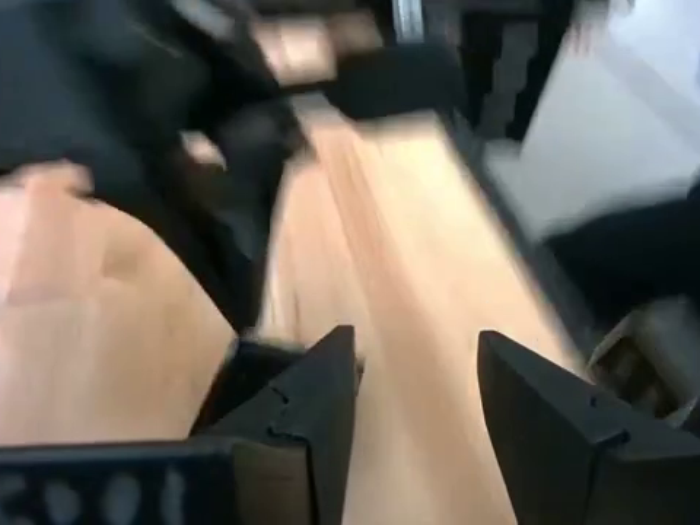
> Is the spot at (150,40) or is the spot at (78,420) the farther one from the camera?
The spot at (78,420)
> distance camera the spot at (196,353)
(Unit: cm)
24.0cm
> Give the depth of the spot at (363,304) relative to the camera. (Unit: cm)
26.4cm
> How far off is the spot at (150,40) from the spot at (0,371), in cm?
19.4cm
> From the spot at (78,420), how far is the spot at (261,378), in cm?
8.4cm
